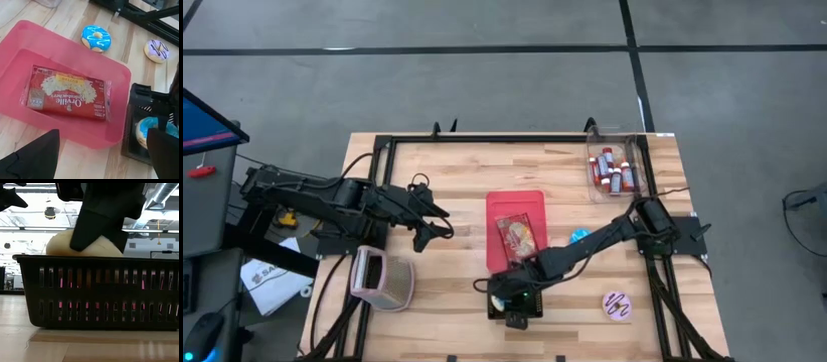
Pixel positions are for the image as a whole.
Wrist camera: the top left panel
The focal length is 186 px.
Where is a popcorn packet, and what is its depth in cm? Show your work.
Pixel: (68, 97)
Edge pixels: (27, 85), (108, 104)
Size in the image = √((108 − 27)² + (104 − 85)²) = 83 px
Actual size ≈ 17.3 cm
Distance from the camera = focal length × actual size / size in the image = 186 × 17.3 / 83 = 38.8 cm
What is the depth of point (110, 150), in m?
0.368
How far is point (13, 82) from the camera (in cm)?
36.5
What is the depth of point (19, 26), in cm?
36.5
